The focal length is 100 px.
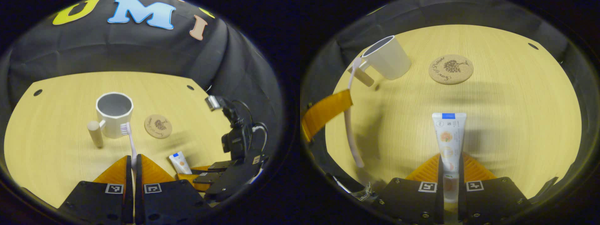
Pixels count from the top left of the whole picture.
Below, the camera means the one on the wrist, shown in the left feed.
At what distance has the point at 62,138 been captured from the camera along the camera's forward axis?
191mm

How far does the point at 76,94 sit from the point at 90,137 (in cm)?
24.0

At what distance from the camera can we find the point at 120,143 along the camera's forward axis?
0.805 ft

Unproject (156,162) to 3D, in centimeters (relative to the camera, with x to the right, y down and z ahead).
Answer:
(2.3, 14.9, 23.4)

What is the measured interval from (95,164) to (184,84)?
677 millimetres

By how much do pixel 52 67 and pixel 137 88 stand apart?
1.918ft

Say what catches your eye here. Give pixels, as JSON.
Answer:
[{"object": "cup", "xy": [114, 115]}]

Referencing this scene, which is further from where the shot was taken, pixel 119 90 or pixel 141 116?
pixel 119 90

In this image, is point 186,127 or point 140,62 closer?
point 186,127

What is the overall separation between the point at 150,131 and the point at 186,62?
67.3 centimetres

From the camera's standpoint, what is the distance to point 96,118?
0.278 metres

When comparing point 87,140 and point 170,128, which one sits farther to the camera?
point 170,128

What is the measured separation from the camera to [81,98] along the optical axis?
316 millimetres

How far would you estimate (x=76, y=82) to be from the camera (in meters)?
0.380

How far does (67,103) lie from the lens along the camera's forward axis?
277 millimetres

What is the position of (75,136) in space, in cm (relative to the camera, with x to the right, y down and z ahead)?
(-20.0, 7.7, 21.2)

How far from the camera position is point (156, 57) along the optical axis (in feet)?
1.847

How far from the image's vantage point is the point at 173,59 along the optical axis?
60.4 cm
